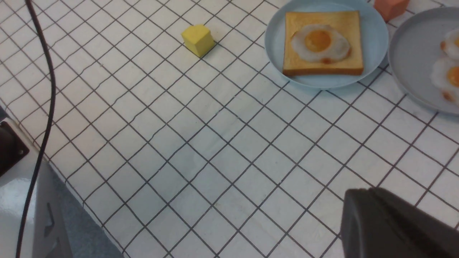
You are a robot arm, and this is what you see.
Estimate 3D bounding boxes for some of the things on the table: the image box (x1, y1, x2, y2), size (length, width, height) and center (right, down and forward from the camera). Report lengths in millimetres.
1. yellow cube: [181, 25, 214, 57]; [40, 40, 41]; [-53, -150, 563] mm

